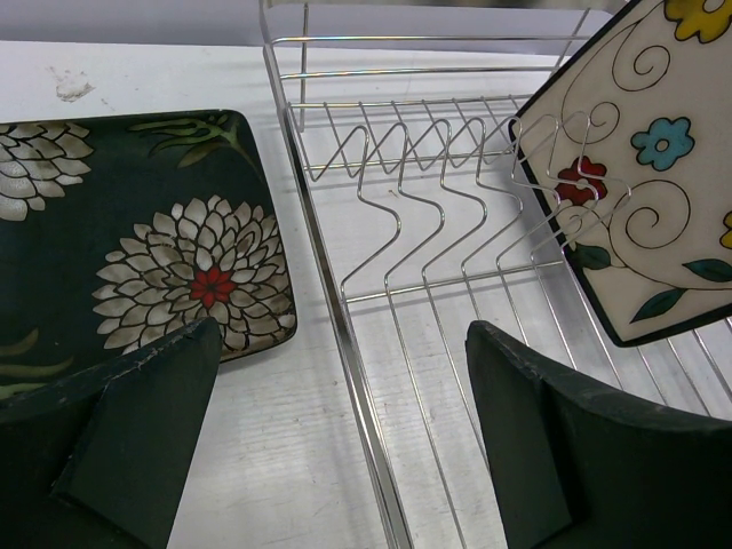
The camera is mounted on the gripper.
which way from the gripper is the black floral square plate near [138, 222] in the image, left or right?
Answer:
Left.
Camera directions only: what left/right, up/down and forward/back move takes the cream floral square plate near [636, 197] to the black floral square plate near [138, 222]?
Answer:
Left: 13.6 inches, then down: 0.7 inches, then back: 0.0 inches.
